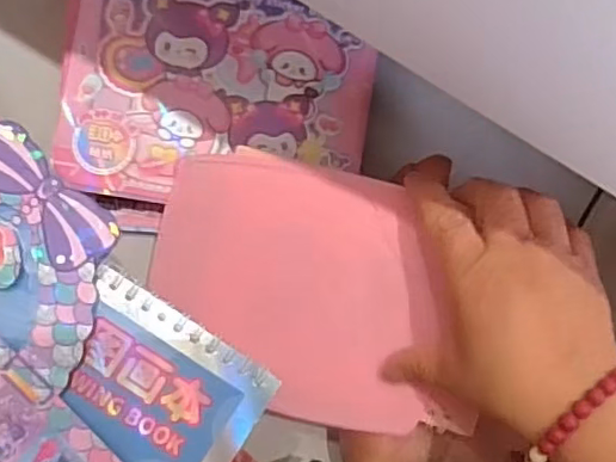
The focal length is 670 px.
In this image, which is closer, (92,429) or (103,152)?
(92,429)

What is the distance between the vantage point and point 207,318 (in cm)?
39.9

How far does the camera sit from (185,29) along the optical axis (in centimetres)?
42.5

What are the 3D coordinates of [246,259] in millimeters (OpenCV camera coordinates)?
(-35, 17, 394)

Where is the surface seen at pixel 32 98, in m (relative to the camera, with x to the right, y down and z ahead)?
(-0.186, -0.089, 0.468)

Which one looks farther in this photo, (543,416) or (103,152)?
(103,152)

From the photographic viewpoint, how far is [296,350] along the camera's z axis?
387mm

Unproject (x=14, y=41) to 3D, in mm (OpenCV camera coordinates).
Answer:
(-199, -128, 472)

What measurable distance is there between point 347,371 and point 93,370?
0.147 m

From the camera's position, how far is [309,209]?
0.385m

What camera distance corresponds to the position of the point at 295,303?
0.388m

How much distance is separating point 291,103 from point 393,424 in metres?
0.203

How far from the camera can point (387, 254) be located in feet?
1.233

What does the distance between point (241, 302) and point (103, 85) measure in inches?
6.28

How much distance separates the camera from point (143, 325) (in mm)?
294

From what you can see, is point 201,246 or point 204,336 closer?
point 204,336

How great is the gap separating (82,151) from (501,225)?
25.6cm

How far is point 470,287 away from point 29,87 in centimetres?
33.1

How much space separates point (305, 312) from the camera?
387 millimetres

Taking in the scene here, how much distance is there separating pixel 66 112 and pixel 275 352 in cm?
19.7

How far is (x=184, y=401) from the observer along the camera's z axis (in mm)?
290
